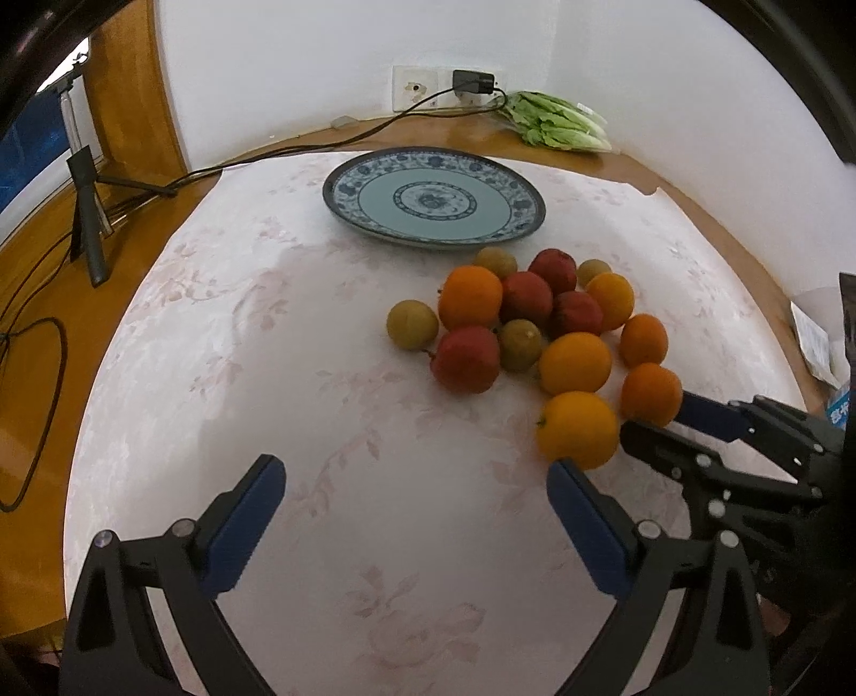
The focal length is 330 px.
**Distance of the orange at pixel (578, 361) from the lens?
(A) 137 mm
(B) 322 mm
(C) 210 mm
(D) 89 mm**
(A) 137 mm

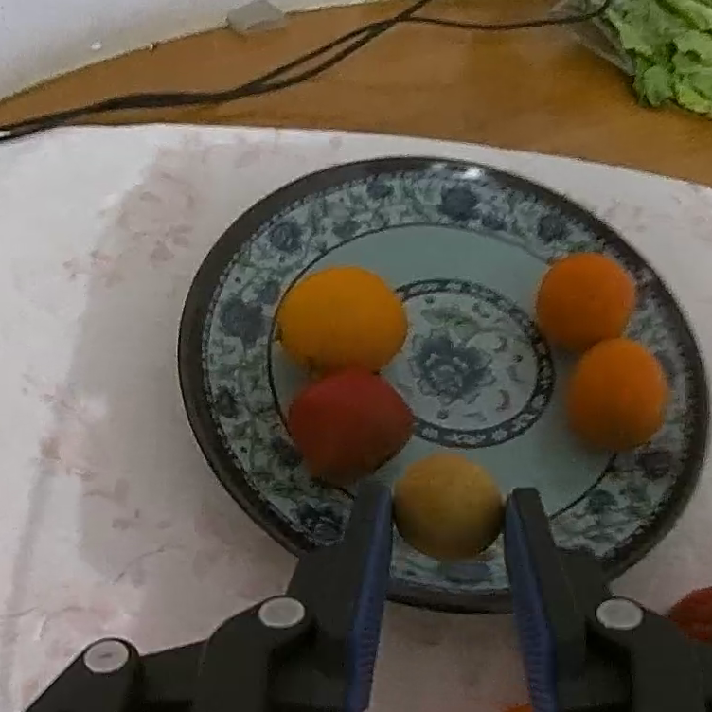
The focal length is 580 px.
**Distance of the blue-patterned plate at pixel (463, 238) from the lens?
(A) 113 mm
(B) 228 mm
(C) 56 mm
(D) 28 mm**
(B) 228 mm

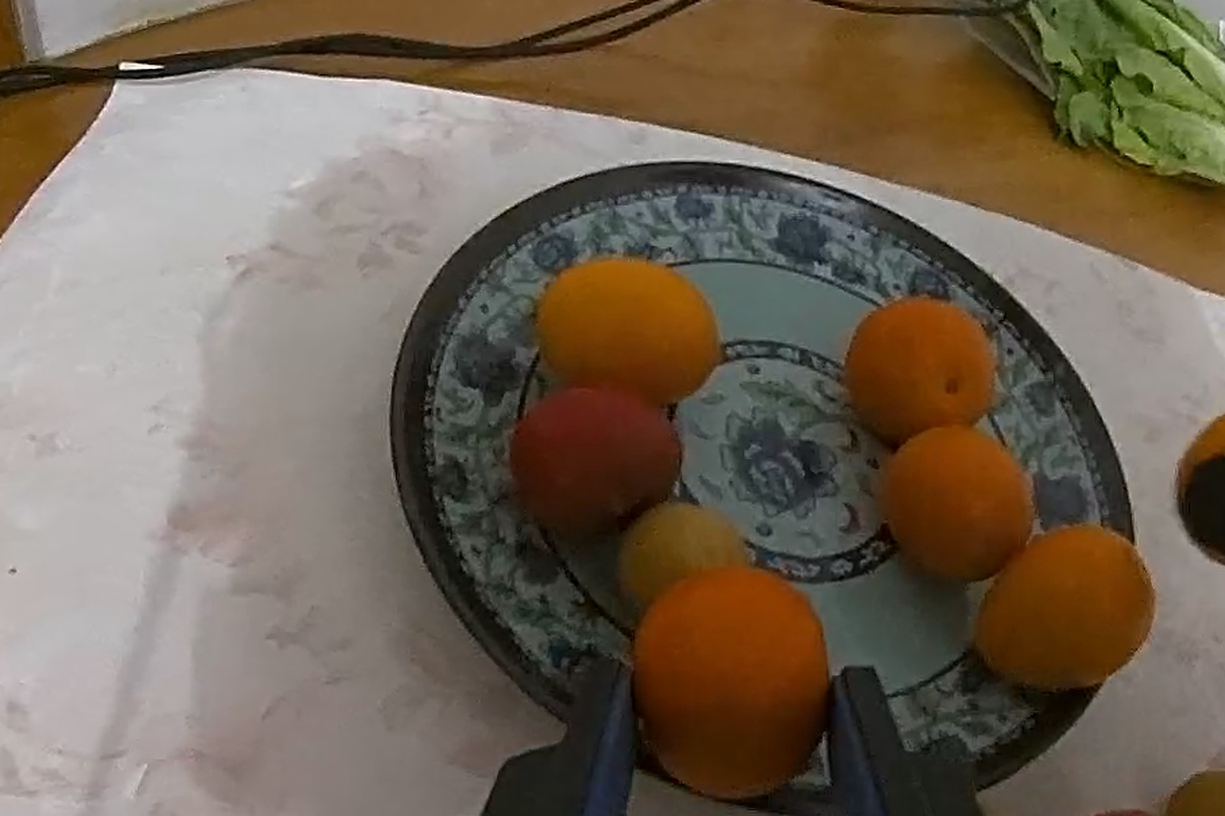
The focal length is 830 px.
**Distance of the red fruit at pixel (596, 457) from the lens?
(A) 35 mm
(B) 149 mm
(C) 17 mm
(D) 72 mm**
(B) 149 mm

